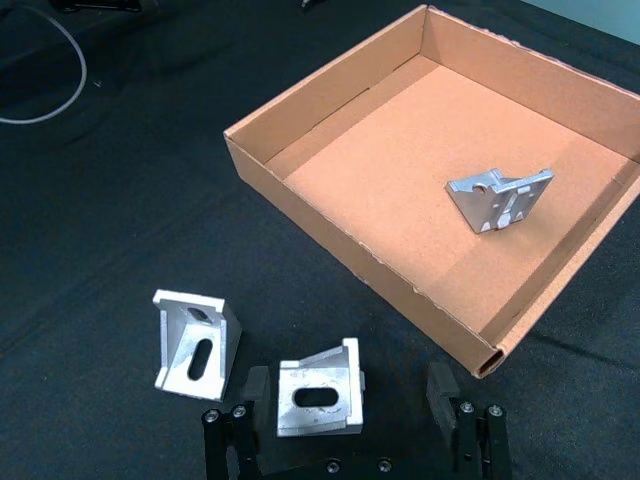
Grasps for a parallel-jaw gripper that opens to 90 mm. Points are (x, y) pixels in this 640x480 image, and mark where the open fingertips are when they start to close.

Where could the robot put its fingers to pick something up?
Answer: [[318, 459], [335, 331]]

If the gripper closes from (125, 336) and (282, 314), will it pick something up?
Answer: Yes

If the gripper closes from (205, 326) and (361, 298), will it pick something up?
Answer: No

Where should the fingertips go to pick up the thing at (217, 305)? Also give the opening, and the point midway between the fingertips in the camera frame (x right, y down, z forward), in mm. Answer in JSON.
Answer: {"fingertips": [[136, 339], [265, 357]], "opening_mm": 70, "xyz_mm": [-62, 55, 202]}

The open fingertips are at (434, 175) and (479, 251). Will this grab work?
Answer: No

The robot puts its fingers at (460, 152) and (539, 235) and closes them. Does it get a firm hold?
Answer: Yes

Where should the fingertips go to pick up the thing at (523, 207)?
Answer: [[456, 170], [541, 236]]

